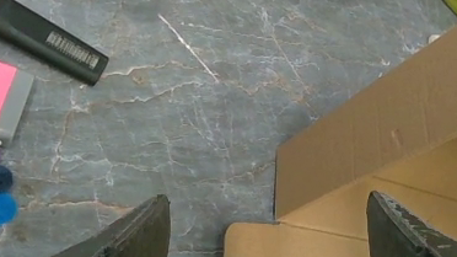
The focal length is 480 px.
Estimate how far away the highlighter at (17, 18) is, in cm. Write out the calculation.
True size ≈ 2.4 cm
Edge pixels: (6, 41), (24, 6)
Apparent size = √((24 - 6)² + (41 - 6)²) = 39 px
Depth = focal length × true size / apparent size = 480 × 2.4 / 39 = 29.5 cm
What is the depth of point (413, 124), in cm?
26.2
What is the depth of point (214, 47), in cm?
38.1
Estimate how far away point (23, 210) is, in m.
0.27
